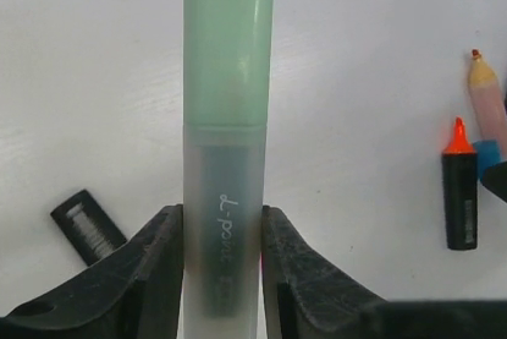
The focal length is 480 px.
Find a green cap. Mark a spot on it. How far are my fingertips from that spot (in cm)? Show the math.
Where the fingertips would meet: pixel (222, 215), depth ≈ 14.9 cm
Green cap: pixel (229, 4), depth ≈ 11.7 cm
Forward = object depth − fingertip depth = 11.7 − 14.9 = -3.2 cm
Right of the fingertips ≈ 0.3 cm
Down from the fingertips ≈ -5.5 cm
Distance = √(forward² + right² + down²) = √((-3.2)² + 0.3² + (-5.5)²) = 6.4 cm
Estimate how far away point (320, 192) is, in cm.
32.6
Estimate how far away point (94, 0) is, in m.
0.280
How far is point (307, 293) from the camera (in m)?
0.081
